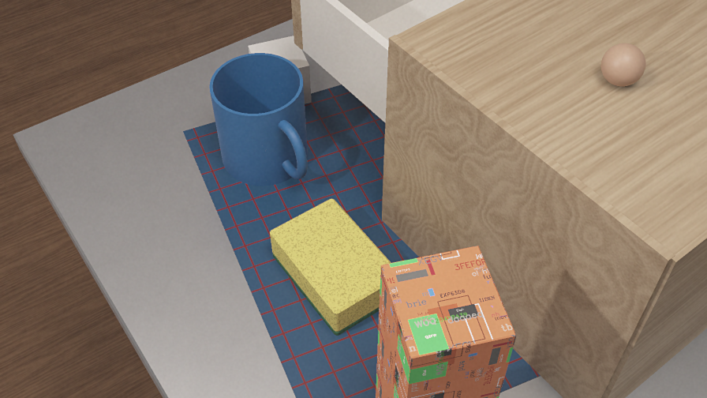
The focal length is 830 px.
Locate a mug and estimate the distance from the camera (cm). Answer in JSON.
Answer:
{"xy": [261, 135], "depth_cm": 79.1}

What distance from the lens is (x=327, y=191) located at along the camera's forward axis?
842 millimetres

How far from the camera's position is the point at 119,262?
788 mm

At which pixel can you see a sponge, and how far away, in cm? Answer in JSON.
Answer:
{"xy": [331, 264], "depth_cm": 73.6}

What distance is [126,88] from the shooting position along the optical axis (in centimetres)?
94.4

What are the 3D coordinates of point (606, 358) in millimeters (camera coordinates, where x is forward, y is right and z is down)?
(615, 187, 118)

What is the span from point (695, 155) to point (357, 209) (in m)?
0.35

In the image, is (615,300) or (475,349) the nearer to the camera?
(475,349)

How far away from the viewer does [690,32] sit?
64.9cm

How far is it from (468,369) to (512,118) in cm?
18.2

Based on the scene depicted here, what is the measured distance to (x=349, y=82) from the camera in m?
0.76

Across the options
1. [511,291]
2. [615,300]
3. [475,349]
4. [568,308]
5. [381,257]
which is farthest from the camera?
[381,257]

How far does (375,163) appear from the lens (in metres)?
0.87

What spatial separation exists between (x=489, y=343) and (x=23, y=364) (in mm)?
1262

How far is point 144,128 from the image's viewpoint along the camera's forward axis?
0.90 meters

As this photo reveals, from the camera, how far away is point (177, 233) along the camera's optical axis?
2.658 ft

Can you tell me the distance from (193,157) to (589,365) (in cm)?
45.5

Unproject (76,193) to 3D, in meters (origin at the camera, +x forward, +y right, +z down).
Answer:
(0.844, -0.280, -0.006)

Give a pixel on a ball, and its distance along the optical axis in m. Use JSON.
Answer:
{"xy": [623, 65], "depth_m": 0.587}

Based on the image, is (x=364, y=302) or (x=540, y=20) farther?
(x=364, y=302)
